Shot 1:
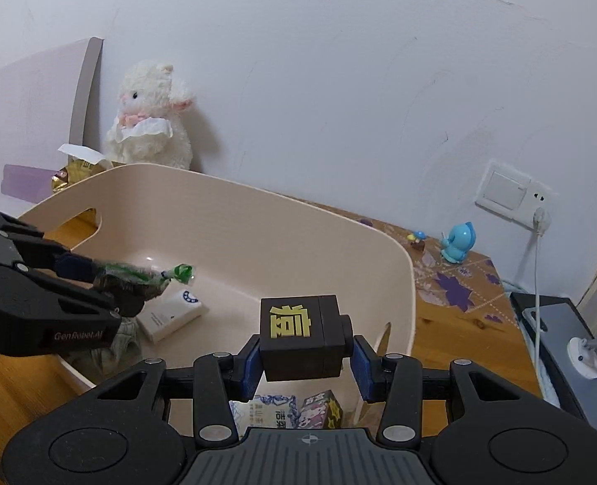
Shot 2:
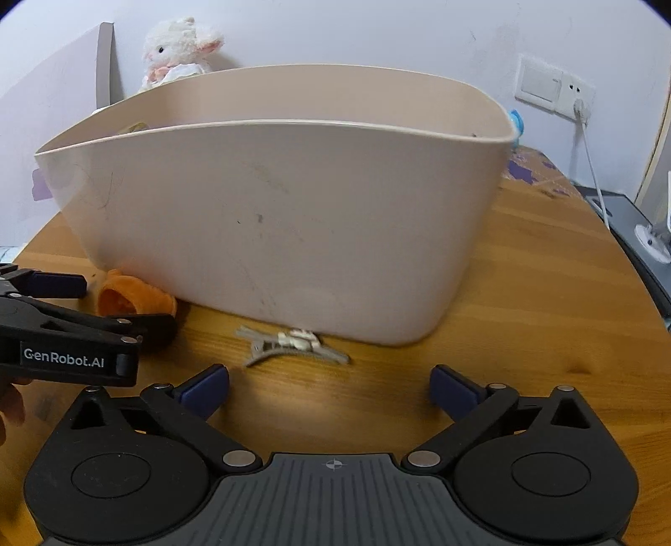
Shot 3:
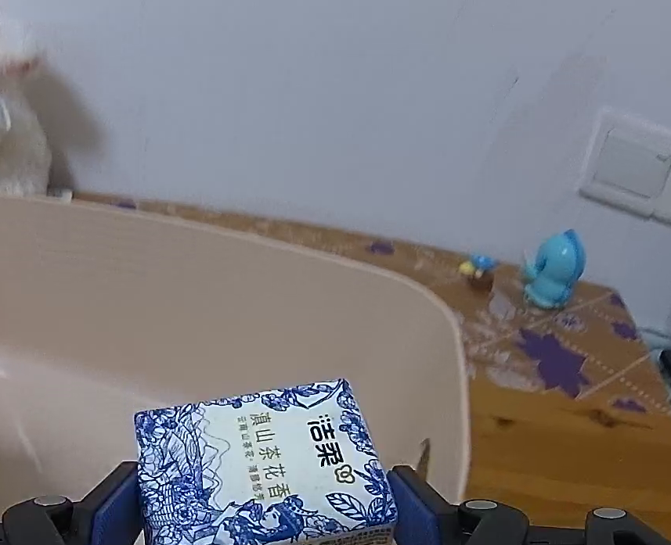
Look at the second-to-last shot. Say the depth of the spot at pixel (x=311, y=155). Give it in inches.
approx. 3.4 inches

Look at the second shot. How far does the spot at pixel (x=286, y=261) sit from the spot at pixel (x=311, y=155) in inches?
approx. 2.0 inches

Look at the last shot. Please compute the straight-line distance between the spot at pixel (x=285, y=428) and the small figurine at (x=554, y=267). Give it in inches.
approx. 16.3 inches

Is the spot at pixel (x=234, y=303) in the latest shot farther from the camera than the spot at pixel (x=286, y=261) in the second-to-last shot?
yes

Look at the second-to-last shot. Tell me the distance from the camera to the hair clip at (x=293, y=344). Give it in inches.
approx. 6.4 inches

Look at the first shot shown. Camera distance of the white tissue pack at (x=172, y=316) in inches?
approx. 10.5 inches

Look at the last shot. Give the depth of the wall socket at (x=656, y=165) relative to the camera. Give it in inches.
approx. 20.3 inches

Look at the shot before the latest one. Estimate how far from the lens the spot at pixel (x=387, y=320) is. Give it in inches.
approx. 5.7 inches

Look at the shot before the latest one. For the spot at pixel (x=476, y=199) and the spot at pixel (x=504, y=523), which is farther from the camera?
the spot at pixel (x=476, y=199)

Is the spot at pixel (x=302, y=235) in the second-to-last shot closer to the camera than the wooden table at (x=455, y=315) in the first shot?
yes

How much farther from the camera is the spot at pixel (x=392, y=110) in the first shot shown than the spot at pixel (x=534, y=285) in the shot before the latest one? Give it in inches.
9.8 inches

